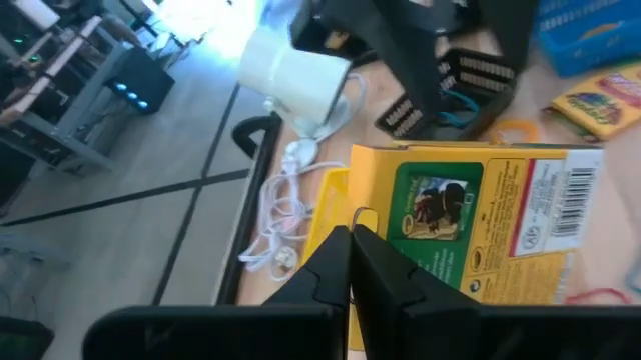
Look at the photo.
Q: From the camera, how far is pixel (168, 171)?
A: 253.8 centimeters
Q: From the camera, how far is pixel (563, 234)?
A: 14.0 centimeters
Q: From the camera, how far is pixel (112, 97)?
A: 343.3 centimeters
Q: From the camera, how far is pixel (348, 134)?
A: 52.4 centimeters
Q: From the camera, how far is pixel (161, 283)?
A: 189.3 centimeters
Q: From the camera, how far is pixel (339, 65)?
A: 46.5 centimeters
